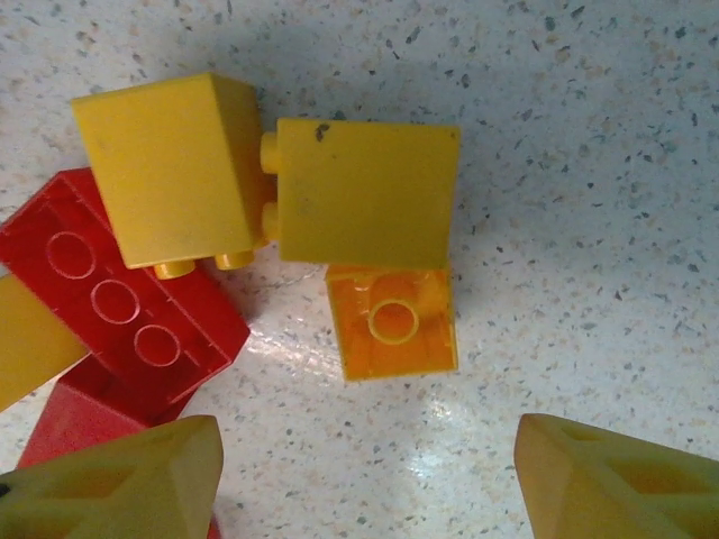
- Which is nearer in depth, pixel x=590, y=450 or the upside-down orange lego @ x=393, y=320?
= pixel x=590, y=450
- What's the depth to the red lego @ x=118, y=303? Measure in centimetres.
= 11.9
- Which object has the greater depth, pixel x=42, y=373 or pixel x=403, y=188?
= pixel x=42, y=373
- What's the distance to pixel x=301, y=272 from the camera position? Measure in centimetres.
= 13.5
- In this photo, does pixel x=278, y=518 lie less than 8 centimetres from the point the shot was taken from?
= No.
- Please report the distance between the lens and pixel x=118, y=410. Measure in centimetres.
= 11.8
- What's the 3D distance the red lego @ x=118, y=303 to the upside-down orange lego @ x=393, y=320? Measure in centimetres.
= 7.5
